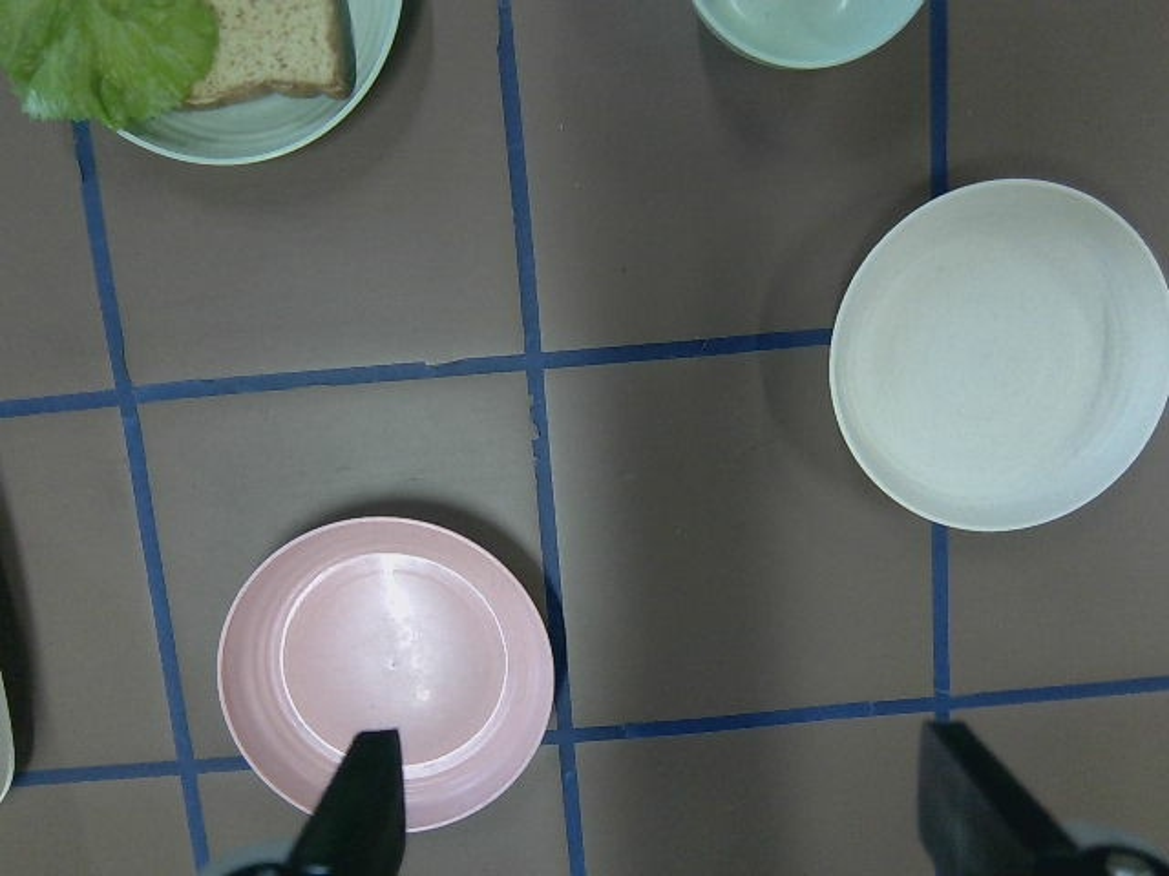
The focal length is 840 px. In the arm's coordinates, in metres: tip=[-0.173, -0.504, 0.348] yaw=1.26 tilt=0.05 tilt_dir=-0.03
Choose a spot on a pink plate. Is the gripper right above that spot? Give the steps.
Pink plate: at (379, 621)
Spot straight below the gripper: (601, 443)
Error right in the image: about -0.139 m
Error up in the image: about -0.112 m
Image right, in the arm's axes = (cos(yaw), sin(yaw)) = (cos(1.26), sin(1.26)) = (0.306, 0.952)
Image up, in the arm's axes = (-sin(yaw), cos(yaw)) = (-0.952, 0.306)
Move = error right * image right + error up * image up = -0.139 * (0.306, 0.952) + (-0.112) * (-0.952, 0.306) = (0.064, -0.167) m
Target = tip + move = (-0.173, -0.504) + (0.064, -0.167) = (-0.109, -0.671) m
Distance to move = sqrt(0.064^2 + (-0.167)^2) = 0.179 m
Lined up (within 0.02 m)? 0.179 >= 0.02, so no
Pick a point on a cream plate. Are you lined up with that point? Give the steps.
Cream plate: at (1000, 365)
Spot straight below the gripper: (601, 443)
Error right in the image: about 0.238 m
Error up in the image: about 0.046 m
Image right, in the arm's axes = (cos(yaw), sin(yaw)) = (cos(1.26), sin(1.26)) = (0.306, 0.952)
Image up, in the arm's axes = (-sin(yaw), cos(yaw)) = (-0.952, 0.306)
Move = error right * image right + error up * image up = 0.238 * (0.306, 0.952) + 0.046 * (-0.952, 0.306) = (0.029, 0.241) m
Target = tip + move = (-0.173, -0.504) + (0.029, 0.241) = (-0.144, -0.263) m
Distance to move = sqrt(0.029^2 + 0.241^2) = 0.243 m
Lined up (within 0.02 m)? 0.243 >= 0.02, so no
